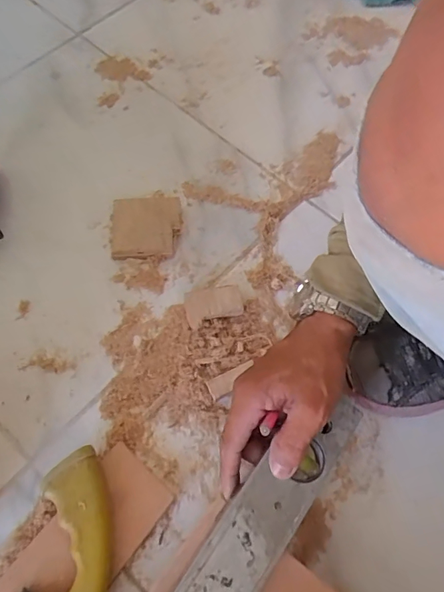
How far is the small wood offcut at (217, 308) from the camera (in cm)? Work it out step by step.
Opposite edges: (185, 313), (241, 295)
True size ≈ 6.1 cm
Size in the image = √((241 - 185)² + (313 - 295)²) = 59 px
Focal length ≈ 450 px
Distance = focal length × true size / size in the image = 450 × 6.1 / 59 = 46.5 cm
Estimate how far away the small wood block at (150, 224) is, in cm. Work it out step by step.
Opposite edges: (110, 227), (181, 227)
True size ≈ 7.9 cm
Size in the image = 181 - 110 = 71 px
Distance = focal length × true size / size in the image = 450 × 7.9 / 71 = 50.1 cm
